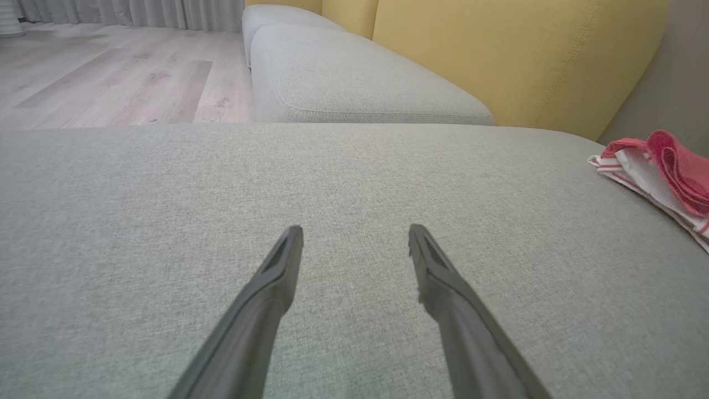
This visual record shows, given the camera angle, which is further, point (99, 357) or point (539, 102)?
point (539, 102)

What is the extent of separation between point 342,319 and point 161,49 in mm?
2696

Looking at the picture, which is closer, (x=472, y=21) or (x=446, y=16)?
(x=472, y=21)

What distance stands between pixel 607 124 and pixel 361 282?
905 millimetres

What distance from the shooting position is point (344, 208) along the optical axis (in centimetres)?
20.8

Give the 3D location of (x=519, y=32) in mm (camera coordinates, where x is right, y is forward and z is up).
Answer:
(401, 635, 435)

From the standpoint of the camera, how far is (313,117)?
0.510m

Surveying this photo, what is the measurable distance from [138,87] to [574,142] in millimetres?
1809

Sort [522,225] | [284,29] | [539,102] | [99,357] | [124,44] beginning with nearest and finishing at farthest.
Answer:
[99,357], [522,225], [539,102], [284,29], [124,44]

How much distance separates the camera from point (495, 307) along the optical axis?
0.533 feet

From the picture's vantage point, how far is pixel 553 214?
0.804ft

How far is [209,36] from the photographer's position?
2.567m

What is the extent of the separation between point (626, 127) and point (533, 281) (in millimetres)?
844

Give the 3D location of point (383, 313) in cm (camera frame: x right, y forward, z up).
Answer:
(1.6, 14.9, -5.6)

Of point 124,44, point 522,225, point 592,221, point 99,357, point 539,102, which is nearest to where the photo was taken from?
point 99,357

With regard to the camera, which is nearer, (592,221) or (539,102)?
(592,221)

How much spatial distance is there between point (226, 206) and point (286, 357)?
11.5cm

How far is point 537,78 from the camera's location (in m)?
0.611

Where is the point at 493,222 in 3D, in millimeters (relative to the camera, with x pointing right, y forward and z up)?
(115, 221, -9)

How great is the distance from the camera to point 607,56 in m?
0.552

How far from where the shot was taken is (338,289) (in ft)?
0.510

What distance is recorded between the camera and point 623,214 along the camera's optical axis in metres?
0.271

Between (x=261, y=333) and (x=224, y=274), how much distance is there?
98 mm
